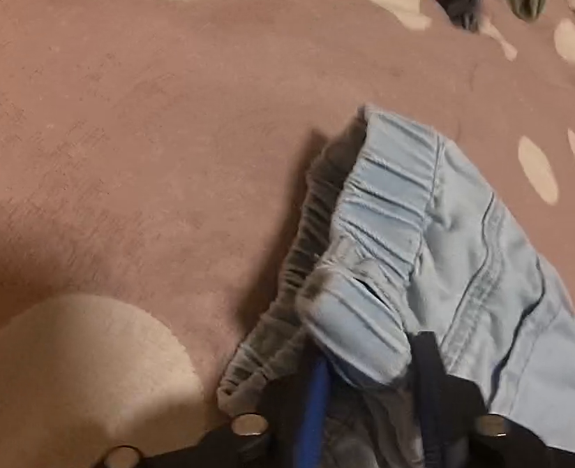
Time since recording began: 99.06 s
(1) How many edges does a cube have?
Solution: A cube has twelve edges.
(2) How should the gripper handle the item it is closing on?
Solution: Pinch the folded fabric firmly and lift it slowly so it doesn't slip out.
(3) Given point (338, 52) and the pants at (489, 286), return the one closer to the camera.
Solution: The pants at (489, 286)
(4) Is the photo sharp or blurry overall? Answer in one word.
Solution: Blurry
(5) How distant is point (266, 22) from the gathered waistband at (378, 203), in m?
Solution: 0.111 meters
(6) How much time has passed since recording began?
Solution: 99.06 seconds
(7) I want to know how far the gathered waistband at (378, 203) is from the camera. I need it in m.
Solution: 0.128 meters
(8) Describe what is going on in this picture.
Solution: A dark gripper is pinching a bunched fold of a light blue garment with a gathered elastic edge. The garment lies on a brownish-pink surface with pale rounded spots. Small parts of other dark items show at the top edge.
